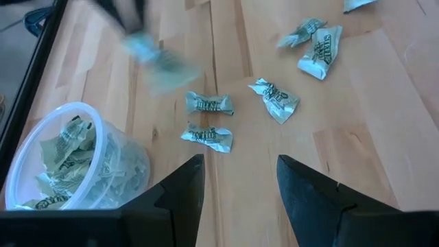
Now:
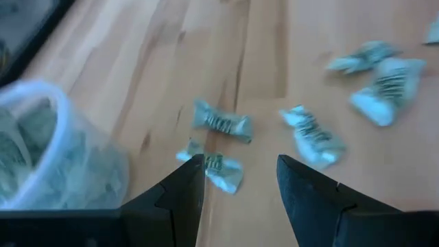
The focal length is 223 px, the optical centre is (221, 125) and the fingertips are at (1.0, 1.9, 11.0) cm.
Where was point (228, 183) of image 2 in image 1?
[223, 146]
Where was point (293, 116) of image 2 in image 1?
[259, 87]
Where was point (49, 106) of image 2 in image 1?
[81, 118]
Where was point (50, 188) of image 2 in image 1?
[99, 177]
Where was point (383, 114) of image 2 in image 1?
[321, 71]
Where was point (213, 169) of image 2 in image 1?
[210, 139]
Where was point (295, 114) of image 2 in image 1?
[260, 85]
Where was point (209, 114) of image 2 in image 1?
[198, 101]
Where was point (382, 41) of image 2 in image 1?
[312, 17]
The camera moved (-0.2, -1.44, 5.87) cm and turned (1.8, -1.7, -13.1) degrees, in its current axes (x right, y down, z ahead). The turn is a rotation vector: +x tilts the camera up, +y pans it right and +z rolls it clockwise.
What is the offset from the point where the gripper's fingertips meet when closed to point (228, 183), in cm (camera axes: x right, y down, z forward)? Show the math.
Match in image 1: (223, 146)
Lens distortion: small
Corrected for the turn = (223, 146) rotated by (-1.8, 1.7, 13.1) degrees = (224, 154)
Disparity in y = 154 − 183 = -29 px
Pixels from centre = 154 − 125 = 29 px
Depth = (focal length × move down − pixels from centre × move ahead) / disparity = (223 × (-1.44) − 29 × 5.87) / (-29) = (-321.12 − 170.23) / (-29) = -491.35 / (-29) = 16.9 cm
Right of the camera = (x − centre x) × depth / focal length = (228 − 221) × 16.9 / 223 = 0.5 cm
Down from the camera = (y − centre y) × depth / focal length = (183 − 125) × 16.9 / 223 = 4.4 cm
Offset = (right, down, depth) − fingertips = (0.5, 4.4, 16.9) − (1.0, 1.9, 11.0) = (-0.5, 2.5, 5.9) cm
Would the fingertips close on that exact spot? no
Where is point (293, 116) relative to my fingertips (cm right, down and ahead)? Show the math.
Match in image 1: (259, 87)
Lens distortion: small
Corrected for the turn = (259, 87) rotated by (-1.8, 1.7, 13.1) degrees = (272, 104)
Disparity in x = 272 − 293 = -21 px
Pixels from centre = 272 − 221 = 51 px
Depth = (focal length × move right − pixels from centre × move ahead) / disparity = (223 × (-0.2) − 51 × 5.87) / (-21) = (-44.6 − 299.37) / (-21) = -343.97 / (-21) = 16.4 cm
Right of the camera = (x − centre x) × depth / focal length = (293 − 221) × 16.4 / 223 = 5.3 cm
Down from the camera = (y − centre y) × depth / focal length = (116 − 125) × 16.4 / 223 = -0.7 cm
Offset = (right, down, depth) − fingertips = (5.3, -0.7, 16.4) − (1.0, 1.9, 11.0) = (4.3, -2.6, 5.4) cm
Would the fingertips close on that exact spot? no
